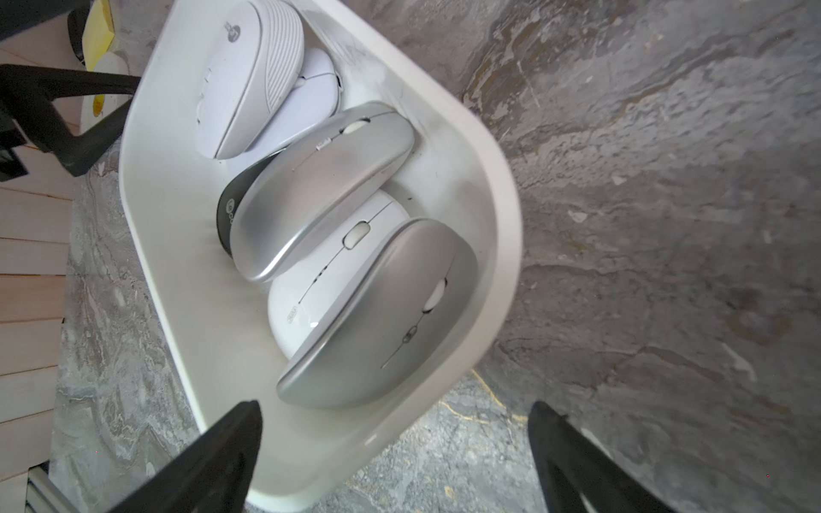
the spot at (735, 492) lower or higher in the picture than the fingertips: lower
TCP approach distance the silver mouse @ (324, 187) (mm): 61
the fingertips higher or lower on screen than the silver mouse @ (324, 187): lower
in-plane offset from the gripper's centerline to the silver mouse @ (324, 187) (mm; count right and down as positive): (-31, -56)
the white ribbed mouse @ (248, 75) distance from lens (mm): 152
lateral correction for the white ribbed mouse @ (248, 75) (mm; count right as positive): -78
